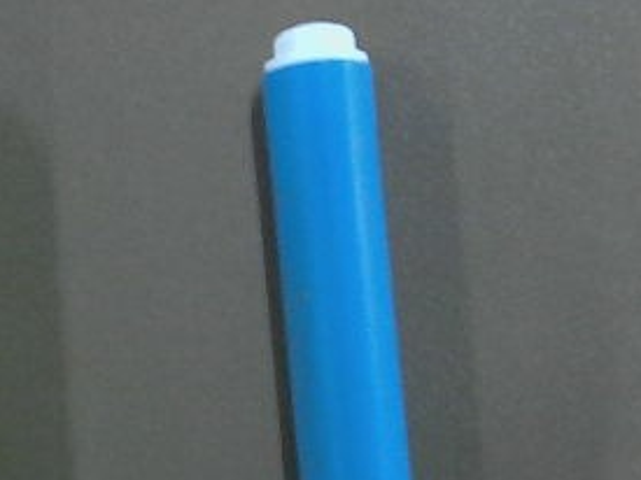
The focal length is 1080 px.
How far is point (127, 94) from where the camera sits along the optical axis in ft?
0.532

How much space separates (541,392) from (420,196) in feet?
0.111

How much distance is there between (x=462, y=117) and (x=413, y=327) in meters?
0.032

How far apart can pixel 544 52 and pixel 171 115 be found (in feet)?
0.188

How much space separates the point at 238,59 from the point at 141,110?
1.7cm

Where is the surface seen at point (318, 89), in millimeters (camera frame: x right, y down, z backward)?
(0, -21, -148)

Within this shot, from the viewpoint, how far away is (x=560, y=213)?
16.3cm

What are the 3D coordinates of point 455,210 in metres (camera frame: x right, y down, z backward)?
(0.020, -0.004, -0.163)

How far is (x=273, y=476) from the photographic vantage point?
0.532 feet

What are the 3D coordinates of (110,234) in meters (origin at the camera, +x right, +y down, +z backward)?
(-0.032, -0.001, -0.162)

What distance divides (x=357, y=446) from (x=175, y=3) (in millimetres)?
71

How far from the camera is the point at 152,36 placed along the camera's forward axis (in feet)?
0.533

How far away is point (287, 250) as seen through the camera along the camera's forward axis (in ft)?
0.498

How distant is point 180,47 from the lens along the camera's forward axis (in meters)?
0.162

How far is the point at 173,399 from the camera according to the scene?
0.531 feet

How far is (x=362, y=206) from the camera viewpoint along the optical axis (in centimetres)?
15.0

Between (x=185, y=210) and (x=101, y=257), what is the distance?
0.015 meters

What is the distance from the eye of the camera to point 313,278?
0.149 meters
